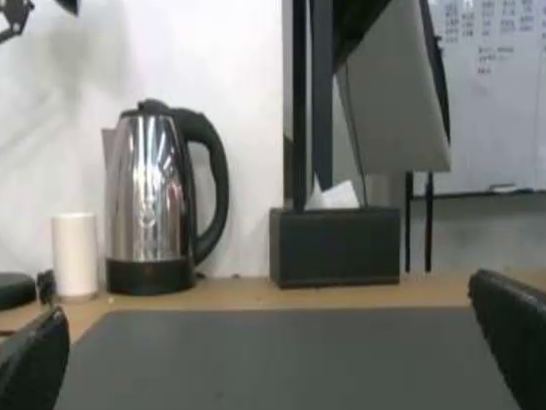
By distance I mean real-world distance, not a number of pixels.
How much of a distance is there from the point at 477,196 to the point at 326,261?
233.5 centimetres

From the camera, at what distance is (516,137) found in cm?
281.4

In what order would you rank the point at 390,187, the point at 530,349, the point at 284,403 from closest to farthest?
the point at 530,349 < the point at 284,403 < the point at 390,187

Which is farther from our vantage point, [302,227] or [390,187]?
[390,187]

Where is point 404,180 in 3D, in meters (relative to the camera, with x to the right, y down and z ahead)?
(0.717, -0.095, 2.804)

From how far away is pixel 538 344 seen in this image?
0.101 meters

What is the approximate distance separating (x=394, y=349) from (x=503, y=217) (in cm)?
274.6

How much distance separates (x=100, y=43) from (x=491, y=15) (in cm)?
243.4

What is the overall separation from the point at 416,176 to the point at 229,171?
84.51 inches

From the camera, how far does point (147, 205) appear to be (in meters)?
0.739

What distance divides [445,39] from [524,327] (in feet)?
9.448

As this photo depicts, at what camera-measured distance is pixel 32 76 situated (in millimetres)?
864

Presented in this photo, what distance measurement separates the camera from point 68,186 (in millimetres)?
878

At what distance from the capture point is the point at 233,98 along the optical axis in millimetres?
891

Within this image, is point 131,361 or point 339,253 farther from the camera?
point 339,253

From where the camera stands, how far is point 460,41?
2767 millimetres

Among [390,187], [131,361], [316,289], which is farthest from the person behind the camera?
[390,187]

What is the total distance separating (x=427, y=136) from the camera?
1943mm

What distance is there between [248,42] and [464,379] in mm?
618

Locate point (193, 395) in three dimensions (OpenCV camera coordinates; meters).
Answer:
(-0.061, 0.110, 0.365)

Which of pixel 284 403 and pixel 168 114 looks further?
pixel 168 114

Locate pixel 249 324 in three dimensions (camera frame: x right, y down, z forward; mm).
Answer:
(-28, 106, 567)

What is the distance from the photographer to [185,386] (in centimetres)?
38.2
